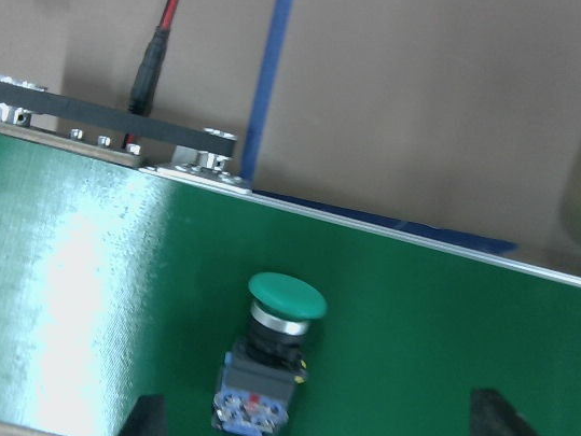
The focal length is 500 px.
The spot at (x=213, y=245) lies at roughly 250 millimetres from the camera.
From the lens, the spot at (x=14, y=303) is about 247 millimetres away.
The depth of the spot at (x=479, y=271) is 262 millimetres.
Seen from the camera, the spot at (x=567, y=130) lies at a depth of 328 millimetres.
